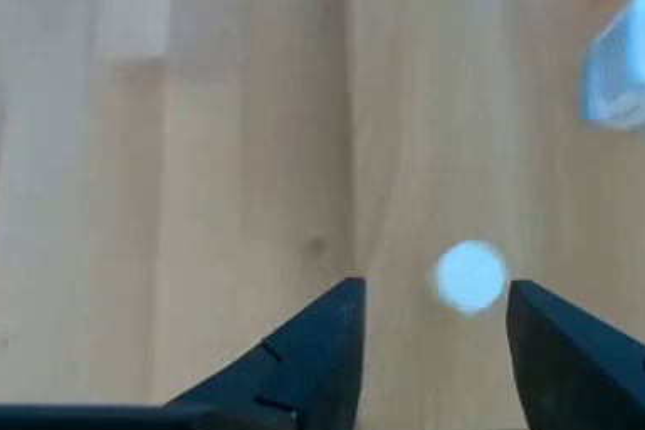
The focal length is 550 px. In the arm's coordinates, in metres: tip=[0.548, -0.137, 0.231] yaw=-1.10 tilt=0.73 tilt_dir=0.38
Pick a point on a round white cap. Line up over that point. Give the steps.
Round white cap: at (471, 274)
Spot straight below the gripper: (381, 377)
Offset right in the image ~ 0.033 m
Offset up in the image ~ 0.036 m
Image right, in the arm's axes = (cos(yaw), sin(yaw)) = (cos(-1.10), sin(-1.10)) = (0.454, -0.891)
Image up, in the arm's axes = (-sin(yaw), cos(yaw)) = (0.891, 0.454)
Move = offset right * image right + offset up * image up = 0.033 * (0.454, -0.891) + 0.036 * (0.891, 0.454) = (0.047, -0.013) m
Goal = tip + move = (0.548, -0.137) + (0.047, -0.013) = (0.595, -0.150) m
Distance to move = sqrt(0.047**2 + (-0.013)**2) = 0.049 m
Lined up already (within 0.02 m)? 0.049 >= 0.02, so no
